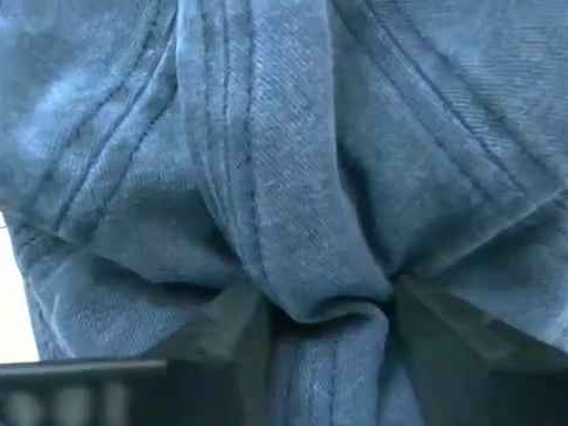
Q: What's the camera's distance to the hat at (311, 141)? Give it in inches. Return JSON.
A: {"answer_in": 3.1}
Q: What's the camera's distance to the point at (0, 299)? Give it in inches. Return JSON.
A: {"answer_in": 5.5}
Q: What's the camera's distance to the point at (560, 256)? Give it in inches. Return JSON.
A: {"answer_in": 3.7}
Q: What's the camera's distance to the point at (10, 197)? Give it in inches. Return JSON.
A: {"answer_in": 3.8}
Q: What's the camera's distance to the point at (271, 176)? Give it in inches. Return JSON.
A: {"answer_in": 3.2}
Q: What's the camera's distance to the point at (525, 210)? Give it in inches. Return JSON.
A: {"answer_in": 3.5}
